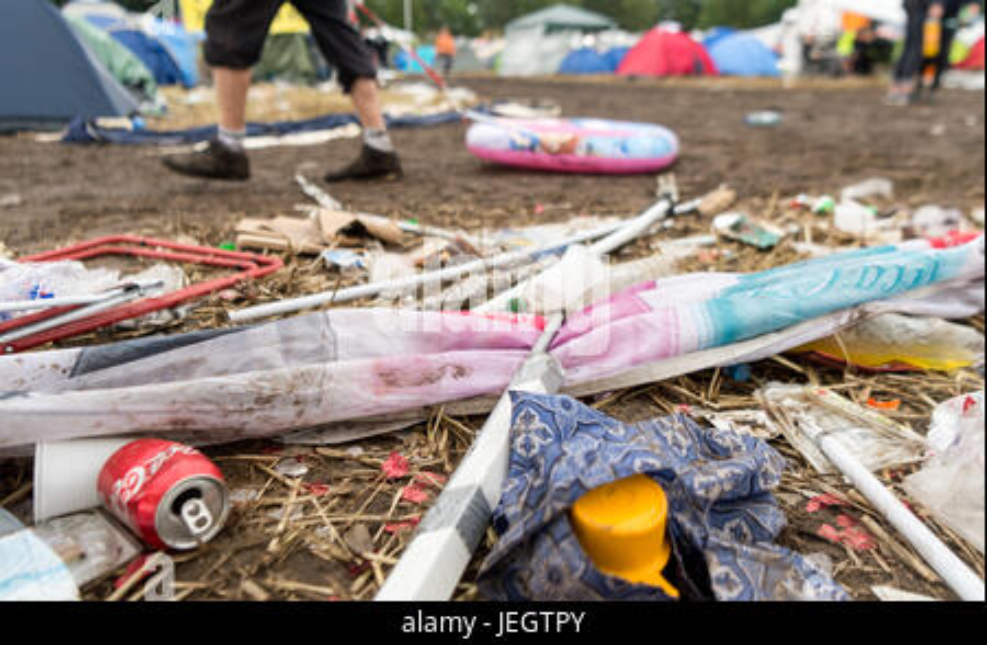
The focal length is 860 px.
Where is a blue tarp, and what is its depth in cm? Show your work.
Position in the image: (255, 130)
Endpoints: (62, 139), (461, 117)
Size in the image = sqrt((461 - 62)**2 + (139 - 117)**2) = 400 px
Actual size ~ 122.2 cm
Depth = focal length * actual size / size in the image = 860 * 122.2 / 400 = 262.7 cm
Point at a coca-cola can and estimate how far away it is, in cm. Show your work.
Position in the image: (165, 492)
Endpoints: (104, 466), (224, 521)
Size in the image = sqrt((224 - 104)**2 + (521 - 466)**2) = 132 px
Actual size ~ 10.4 cm
Depth = focal length * actual size / size in the image = 860 * 10.4 / 132 = 67.8 cm
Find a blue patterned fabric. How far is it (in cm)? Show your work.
Position in the image: (691, 490)
Endpoints: (507, 485), (845, 595)
Size in the image = sqrt((845 - 507)**2 + (595 - 485)**2) = 355 px
Actual size ~ 26.8 cm
Depth = focal length * actual size / size in the image = 860 * 26.8 / 355 = 64.9 cm
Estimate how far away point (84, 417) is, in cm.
72.4
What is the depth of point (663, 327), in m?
0.90
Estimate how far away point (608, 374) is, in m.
0.88
